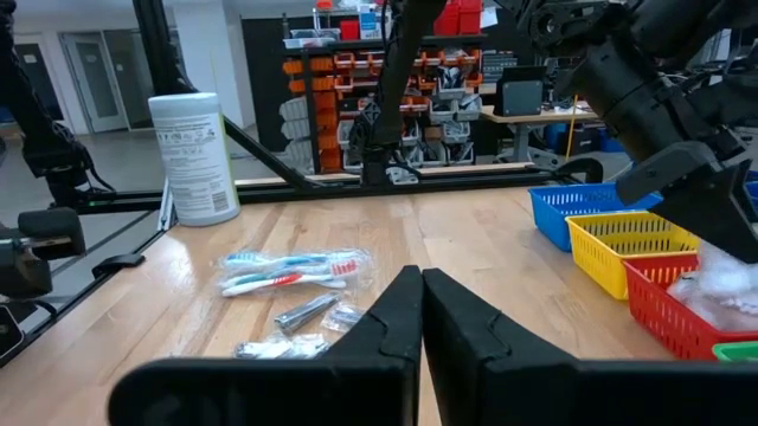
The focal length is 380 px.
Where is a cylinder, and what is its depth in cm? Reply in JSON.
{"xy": [187, 118], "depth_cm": 58.3}
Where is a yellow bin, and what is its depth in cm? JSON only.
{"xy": [614, 237], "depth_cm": 46.3}
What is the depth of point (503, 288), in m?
0.425
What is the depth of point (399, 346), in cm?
6.1
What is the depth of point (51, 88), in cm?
417.3
